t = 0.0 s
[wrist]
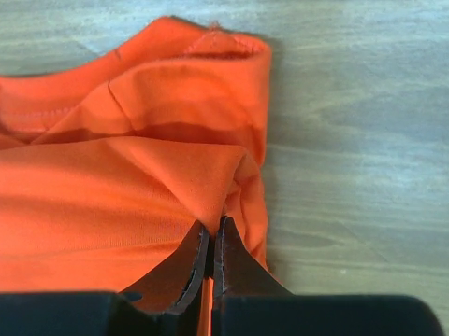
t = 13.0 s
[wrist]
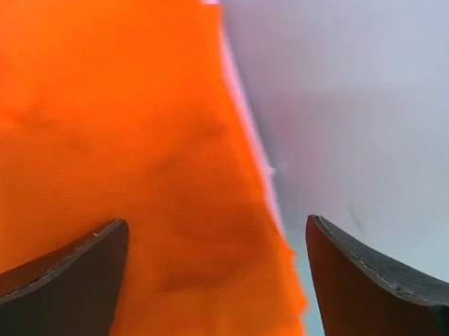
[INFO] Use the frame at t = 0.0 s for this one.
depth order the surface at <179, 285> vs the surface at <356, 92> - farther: the surface at <356, 92>
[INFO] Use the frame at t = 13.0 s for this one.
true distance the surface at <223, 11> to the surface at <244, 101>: 5.4 centimetres
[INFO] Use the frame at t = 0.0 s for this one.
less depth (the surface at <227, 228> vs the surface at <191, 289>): the surface at <191, 289>
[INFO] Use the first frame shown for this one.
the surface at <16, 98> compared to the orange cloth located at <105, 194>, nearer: the orange cloth located at <105, 194>
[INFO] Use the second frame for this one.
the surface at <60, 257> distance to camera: 10.0 centimetres
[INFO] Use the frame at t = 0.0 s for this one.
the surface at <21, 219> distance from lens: 16.9 centimetres
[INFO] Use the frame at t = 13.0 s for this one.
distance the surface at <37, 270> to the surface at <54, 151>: 6.5 centimetres
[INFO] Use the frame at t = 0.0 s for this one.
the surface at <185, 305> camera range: 6.5 centimetres
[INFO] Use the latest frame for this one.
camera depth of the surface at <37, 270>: 9.1 centimetres
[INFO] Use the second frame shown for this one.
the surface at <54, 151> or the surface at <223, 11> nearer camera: the surface at <54, 151>
